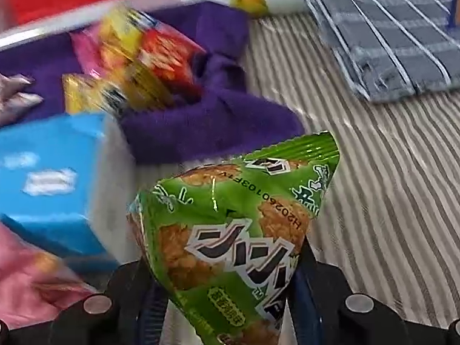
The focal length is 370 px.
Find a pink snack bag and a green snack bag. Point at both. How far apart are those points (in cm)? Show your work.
Pink snack bag: at (25, 285), depth: about 13.5 cm
Green snack bag: at (220, 233), depth: about 9.4 cm
Offset in the image plane: about 9.3 cm
Depth offset = 13.5 - 9.4 = 4.1 cm
Total distance = sqrt(offset in the image plane^2 + depth offset^2) = sqrt(9.3^2 + 4.1^2) = 10.2 cm
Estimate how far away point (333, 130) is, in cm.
26.3
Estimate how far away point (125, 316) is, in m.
0.075
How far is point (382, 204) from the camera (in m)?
0.207
